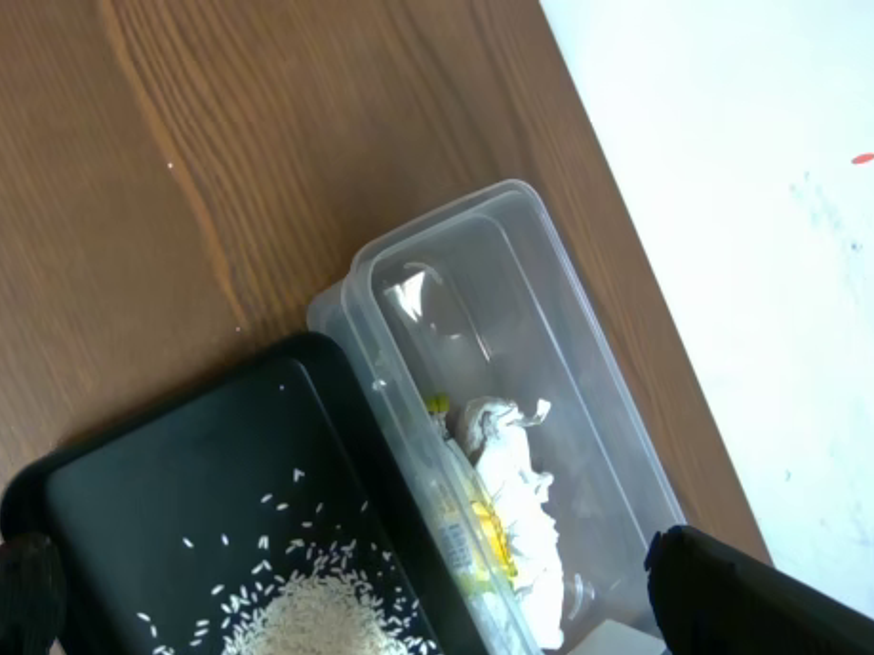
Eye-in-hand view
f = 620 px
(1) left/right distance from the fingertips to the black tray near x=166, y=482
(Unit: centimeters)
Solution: left 10.0cm
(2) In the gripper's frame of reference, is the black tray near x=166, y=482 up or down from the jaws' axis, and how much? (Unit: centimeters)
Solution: down 14.4cm
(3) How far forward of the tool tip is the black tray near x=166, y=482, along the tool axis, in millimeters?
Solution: approx. 198mm
